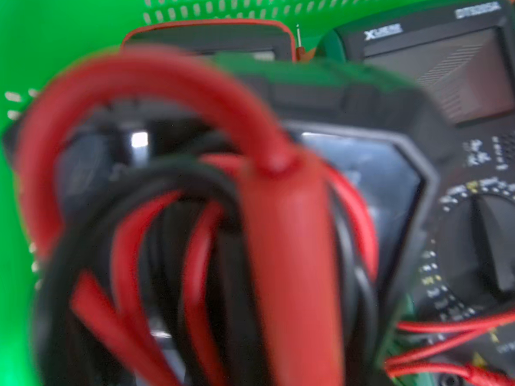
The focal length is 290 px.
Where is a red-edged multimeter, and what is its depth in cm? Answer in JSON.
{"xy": [263, 38], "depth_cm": 14.7}
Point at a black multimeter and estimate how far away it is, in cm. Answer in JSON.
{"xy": [497, 251], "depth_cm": 11.5}
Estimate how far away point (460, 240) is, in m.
0.12
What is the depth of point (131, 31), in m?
0.15
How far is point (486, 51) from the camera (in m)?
0.12
